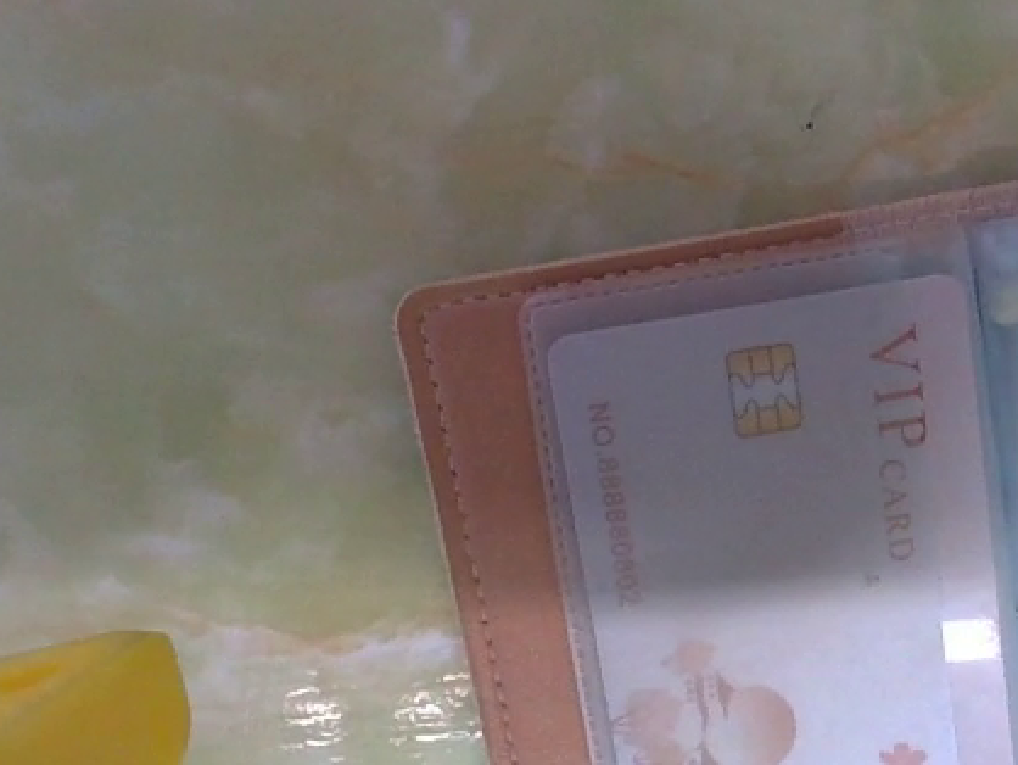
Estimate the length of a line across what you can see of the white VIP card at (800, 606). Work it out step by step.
Real size ≈ 5.5 cm
Edges: (591, 630), (995, 584)
Apparent size = √((995 - 591)² + (630 - 584)²) = 407 px
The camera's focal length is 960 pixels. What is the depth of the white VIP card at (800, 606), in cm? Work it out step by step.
Depth = focal length · real size / apparent size = 960 · 5.5 / 407 = 13.0 cm
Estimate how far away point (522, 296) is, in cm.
12.7
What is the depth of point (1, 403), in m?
0.12
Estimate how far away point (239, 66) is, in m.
0.12
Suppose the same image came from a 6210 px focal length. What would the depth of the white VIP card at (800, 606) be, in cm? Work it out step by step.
Depth = focal length · real size / apparent size = 6210 · 5.5 / 407 = 83.9 cm
